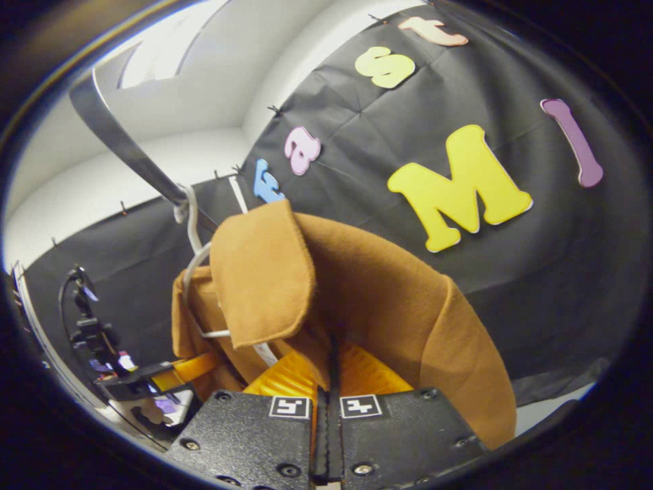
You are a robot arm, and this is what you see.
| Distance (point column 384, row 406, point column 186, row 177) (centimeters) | 220.8 |
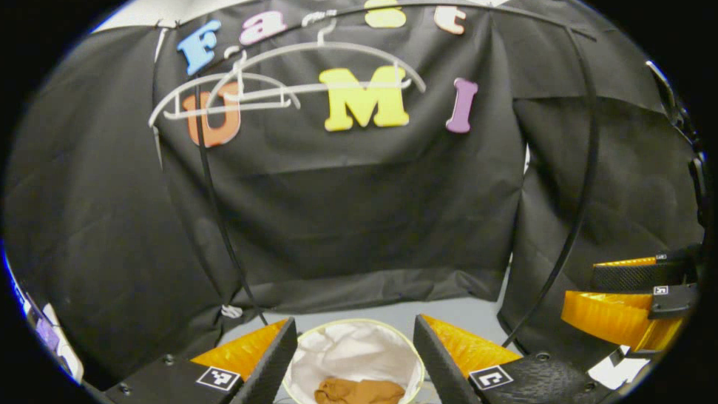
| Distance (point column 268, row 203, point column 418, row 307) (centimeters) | 97.5 |
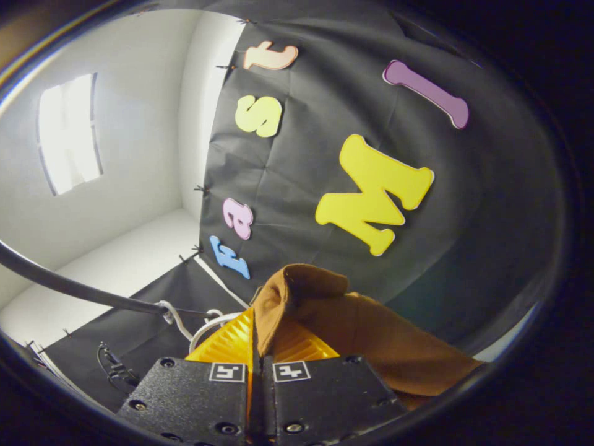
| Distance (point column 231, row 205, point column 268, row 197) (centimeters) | 27.3 |
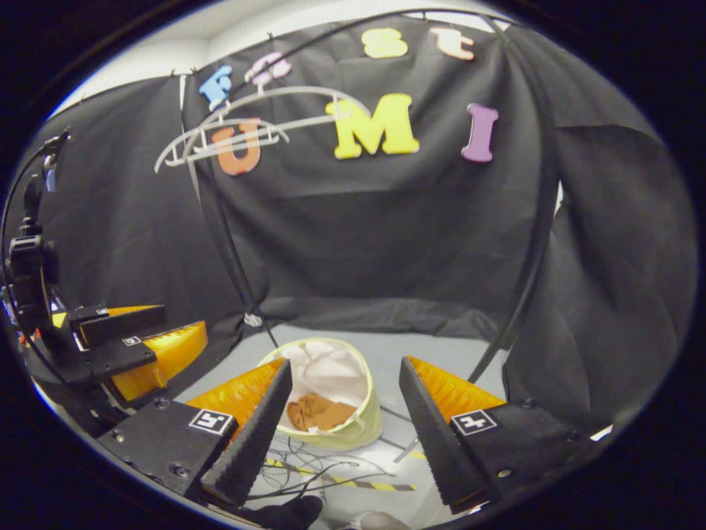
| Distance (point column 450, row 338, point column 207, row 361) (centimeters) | 137.4 |
